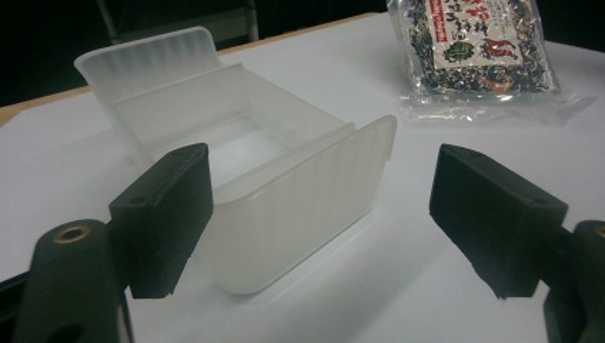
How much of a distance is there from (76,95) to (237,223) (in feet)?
1.42

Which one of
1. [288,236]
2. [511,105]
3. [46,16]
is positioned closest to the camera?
[288,236]

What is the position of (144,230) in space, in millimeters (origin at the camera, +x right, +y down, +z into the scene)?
(-35, 13, 69)

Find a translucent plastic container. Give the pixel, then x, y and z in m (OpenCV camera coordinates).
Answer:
(286, 193), at (-0.008, 0.010, 0.148)

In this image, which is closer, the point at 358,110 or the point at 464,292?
the point at 464,292

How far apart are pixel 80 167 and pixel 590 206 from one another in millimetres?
436

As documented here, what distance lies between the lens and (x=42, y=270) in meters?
0.06

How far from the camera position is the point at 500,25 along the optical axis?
0.38 metres

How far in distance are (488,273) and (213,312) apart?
155 millimetres

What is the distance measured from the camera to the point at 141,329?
0.577ft

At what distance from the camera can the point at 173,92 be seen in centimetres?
27.7

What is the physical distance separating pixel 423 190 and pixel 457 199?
17.5 centimetres

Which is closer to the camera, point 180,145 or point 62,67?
point 180,145

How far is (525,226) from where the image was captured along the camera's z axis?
0.07 m

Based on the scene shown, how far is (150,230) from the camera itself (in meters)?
0.07

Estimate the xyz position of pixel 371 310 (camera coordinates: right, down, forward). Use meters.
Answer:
(0.041, 0.081, 0.181)

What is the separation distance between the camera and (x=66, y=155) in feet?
1.00

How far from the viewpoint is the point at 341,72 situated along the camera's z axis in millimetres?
442
